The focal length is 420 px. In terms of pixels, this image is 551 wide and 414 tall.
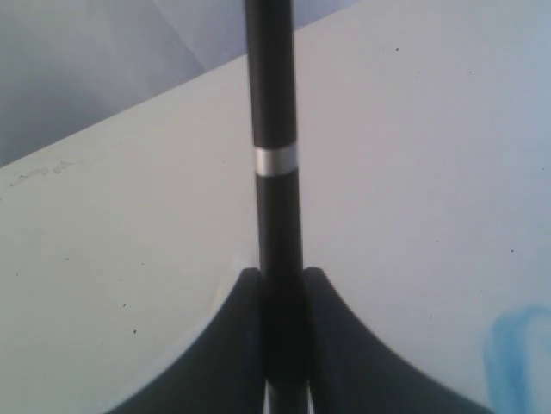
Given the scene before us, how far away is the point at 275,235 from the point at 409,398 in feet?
0.14

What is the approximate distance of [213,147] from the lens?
35.6 centimetres

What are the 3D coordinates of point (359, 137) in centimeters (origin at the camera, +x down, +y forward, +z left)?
(-3.8, 31.2, -6.3)

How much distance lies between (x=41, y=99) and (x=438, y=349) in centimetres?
46.1

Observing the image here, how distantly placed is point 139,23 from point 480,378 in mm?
414

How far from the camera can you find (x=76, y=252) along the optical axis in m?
0.36

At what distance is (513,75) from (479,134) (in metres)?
0.05

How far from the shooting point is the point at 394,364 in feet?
0.23

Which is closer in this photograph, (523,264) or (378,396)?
(378,396)

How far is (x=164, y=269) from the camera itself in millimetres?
319

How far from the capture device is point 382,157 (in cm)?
29.9

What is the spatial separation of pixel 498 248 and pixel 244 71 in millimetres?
251

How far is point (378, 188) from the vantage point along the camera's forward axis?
28.9 cm

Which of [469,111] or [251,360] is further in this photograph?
[469,111]

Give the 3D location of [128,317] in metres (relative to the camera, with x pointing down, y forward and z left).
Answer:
(0.094, 0.311, 0.106)

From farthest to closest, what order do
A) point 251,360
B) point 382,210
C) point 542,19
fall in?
point 542,19 → point 382,210 → point 251,360

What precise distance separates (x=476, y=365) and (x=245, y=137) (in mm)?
224

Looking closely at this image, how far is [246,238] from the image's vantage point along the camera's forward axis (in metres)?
0.31

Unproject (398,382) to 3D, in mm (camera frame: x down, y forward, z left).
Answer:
(30, 65, -19)

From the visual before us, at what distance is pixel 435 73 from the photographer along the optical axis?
314 millimetres

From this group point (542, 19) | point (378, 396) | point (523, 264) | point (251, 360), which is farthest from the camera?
point (542, 19)

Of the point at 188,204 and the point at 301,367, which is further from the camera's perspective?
the point at 188,204

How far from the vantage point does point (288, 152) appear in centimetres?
9.1
